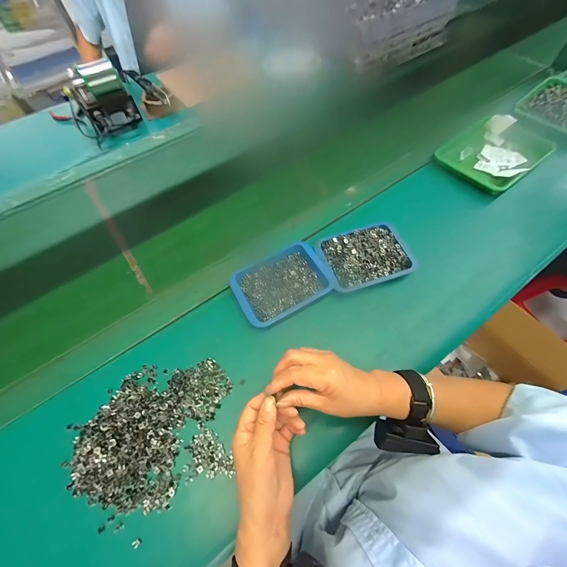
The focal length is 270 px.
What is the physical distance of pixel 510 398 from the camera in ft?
1.026

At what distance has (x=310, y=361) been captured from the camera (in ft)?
1.012

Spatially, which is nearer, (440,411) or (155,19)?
(440,411)

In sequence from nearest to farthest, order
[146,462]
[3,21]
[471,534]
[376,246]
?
[471,534], [146,462], [376,246], [3,21]

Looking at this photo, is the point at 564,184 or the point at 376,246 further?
the point at 564,184

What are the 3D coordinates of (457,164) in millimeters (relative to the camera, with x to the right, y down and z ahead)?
(383, -260, 582)

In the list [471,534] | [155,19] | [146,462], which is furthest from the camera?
[155,19]

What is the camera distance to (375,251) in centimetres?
45.9

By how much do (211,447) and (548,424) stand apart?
366mm

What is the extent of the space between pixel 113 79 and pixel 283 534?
89.5 cm

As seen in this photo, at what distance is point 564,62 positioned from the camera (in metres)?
0.733

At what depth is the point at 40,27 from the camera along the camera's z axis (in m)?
1.392

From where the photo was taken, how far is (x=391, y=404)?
0.312 metres

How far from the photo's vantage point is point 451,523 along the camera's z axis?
0.706ft

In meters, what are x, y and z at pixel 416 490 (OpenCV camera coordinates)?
(0.130, 0.202, 0.260)

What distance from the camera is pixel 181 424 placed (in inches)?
14.58

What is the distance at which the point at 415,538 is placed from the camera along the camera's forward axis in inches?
8.53

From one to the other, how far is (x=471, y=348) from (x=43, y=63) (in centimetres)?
261.0

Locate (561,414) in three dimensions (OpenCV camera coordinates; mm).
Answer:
(258, 122, 246)

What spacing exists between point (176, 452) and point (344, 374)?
0.820 feet

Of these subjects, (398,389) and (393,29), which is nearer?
(398,389)

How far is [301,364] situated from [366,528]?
0.537 feet

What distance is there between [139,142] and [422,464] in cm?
85.1
